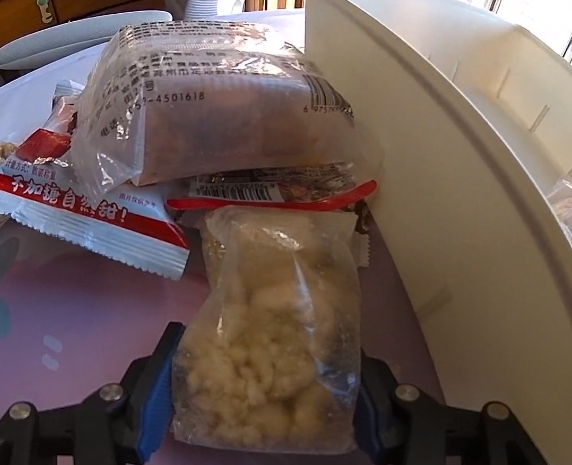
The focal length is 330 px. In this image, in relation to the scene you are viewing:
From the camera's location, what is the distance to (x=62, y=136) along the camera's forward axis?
0.107 m

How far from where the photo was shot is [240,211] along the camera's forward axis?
11.5cm

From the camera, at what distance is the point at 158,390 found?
0.249ft

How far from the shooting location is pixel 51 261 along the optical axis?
0.132 metres

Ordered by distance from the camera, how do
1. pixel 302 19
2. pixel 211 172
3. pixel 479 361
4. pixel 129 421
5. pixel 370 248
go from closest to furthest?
pixel 129 421
pixel 479 361
pixel 211 172
pixel 370 248
pixel 302 19

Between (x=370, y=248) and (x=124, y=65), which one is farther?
(x=370, y=248)

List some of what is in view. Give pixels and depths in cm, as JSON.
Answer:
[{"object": "red-and-white packet", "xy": [87, 220], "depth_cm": 10.6}, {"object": "cream plastic organizer", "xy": [469, 198], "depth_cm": 8.4}, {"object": "large translucent bag", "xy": [215, 108], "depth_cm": 10.0}]

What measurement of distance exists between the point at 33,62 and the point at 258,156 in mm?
339

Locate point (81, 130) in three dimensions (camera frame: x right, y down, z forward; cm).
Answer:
(-7.4, -3.9, 9.8)

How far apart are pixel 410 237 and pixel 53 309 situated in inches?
6.35

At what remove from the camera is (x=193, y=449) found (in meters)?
0.097

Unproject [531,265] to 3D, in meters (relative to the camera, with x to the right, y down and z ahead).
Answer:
(0.061, 0.007, 0.063)

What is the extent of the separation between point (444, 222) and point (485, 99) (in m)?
0.252

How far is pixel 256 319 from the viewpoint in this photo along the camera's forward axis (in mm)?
90

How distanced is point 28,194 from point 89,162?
0.039 meters

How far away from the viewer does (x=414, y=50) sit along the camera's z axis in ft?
0.291

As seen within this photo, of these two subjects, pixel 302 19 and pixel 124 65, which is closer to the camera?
pixel 124 65

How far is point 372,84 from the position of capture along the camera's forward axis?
0.119 m
